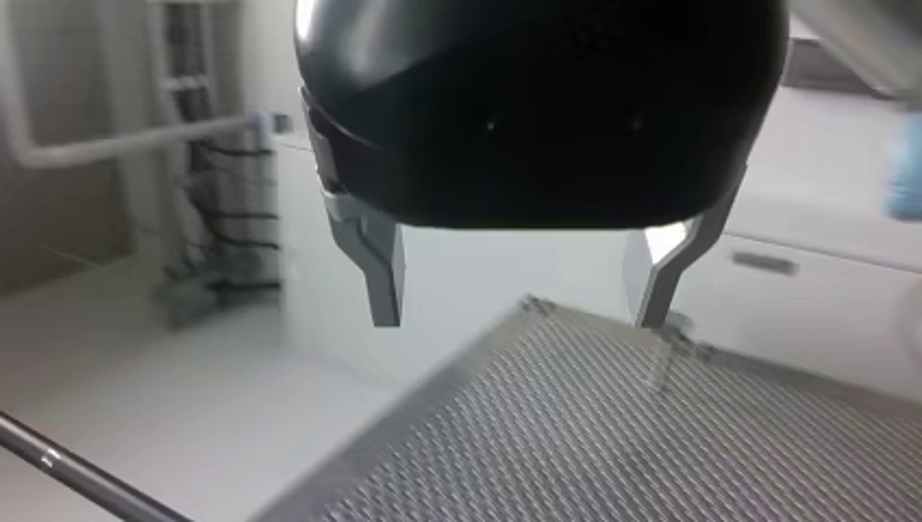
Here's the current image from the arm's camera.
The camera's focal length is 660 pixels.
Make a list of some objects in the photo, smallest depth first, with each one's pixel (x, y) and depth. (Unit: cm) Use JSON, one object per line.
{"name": "black metal rod", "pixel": [85, 479], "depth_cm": 66.2}
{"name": "perforated metal tray", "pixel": [553, 414], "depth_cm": 76.3}
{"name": "white cabinet", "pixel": [844, 320], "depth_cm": 124.4}
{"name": "white pipe", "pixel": [14, 105], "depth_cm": 202.3}
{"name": "white pipe", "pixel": [212, 90], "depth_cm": 232.0}

